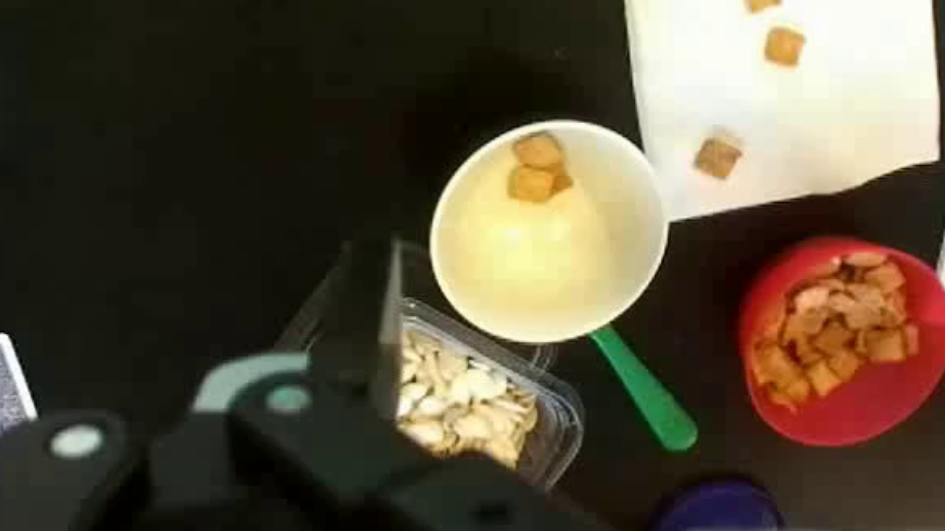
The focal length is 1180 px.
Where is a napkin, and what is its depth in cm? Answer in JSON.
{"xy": [832, 107], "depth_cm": 63.1}
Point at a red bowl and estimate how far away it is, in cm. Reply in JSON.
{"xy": [858, 420], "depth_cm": 67.2}
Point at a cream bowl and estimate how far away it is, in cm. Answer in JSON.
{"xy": [566, 281], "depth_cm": 60.8}
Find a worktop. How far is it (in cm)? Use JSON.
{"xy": [189, 42], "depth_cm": 56.1}
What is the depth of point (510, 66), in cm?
59.2
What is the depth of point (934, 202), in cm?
66.3
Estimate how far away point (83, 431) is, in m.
0.107
